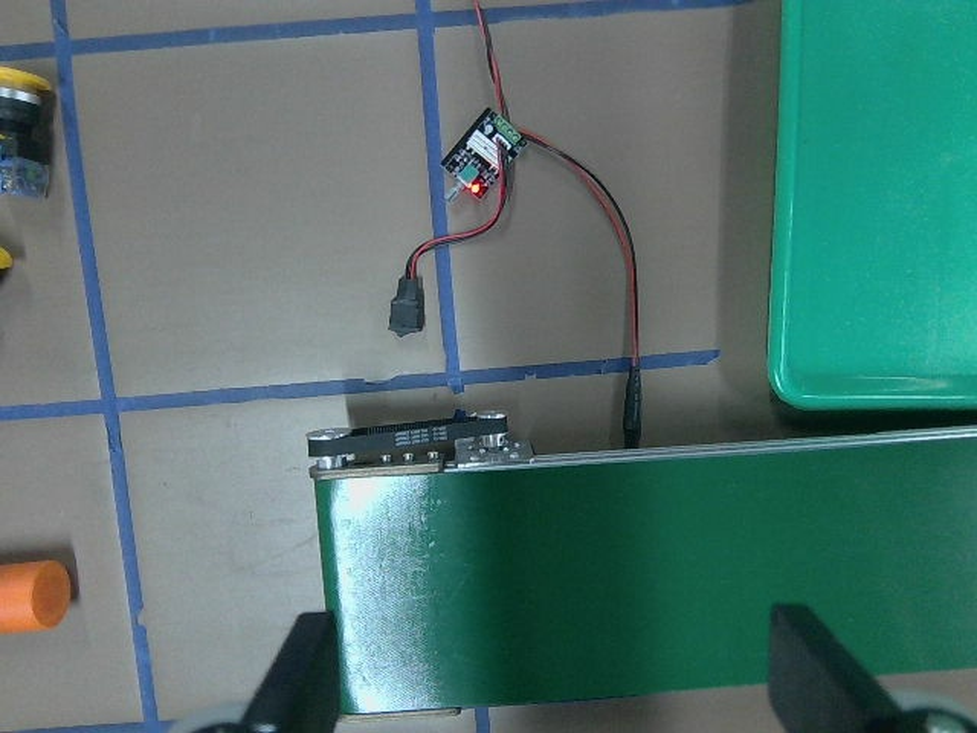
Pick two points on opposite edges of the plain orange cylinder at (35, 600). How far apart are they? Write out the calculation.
Physical size ≈ 4.5 cm
Edge pixels: (35, 562), (35, 631)
Size in the image = 631 - 562 = 69 px
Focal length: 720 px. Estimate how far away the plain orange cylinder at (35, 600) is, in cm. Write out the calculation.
Depth = focal length × physical size / size in the image = 720 × 4.5 / 69 = 47.0 cm
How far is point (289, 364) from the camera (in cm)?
49.2
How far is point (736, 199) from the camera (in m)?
0.480
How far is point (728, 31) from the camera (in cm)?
46.0
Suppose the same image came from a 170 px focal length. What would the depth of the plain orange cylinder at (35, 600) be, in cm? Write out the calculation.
Depth = focal length × physical size / size in the image = 170 × 4.5 / 69 = 11.1 cm
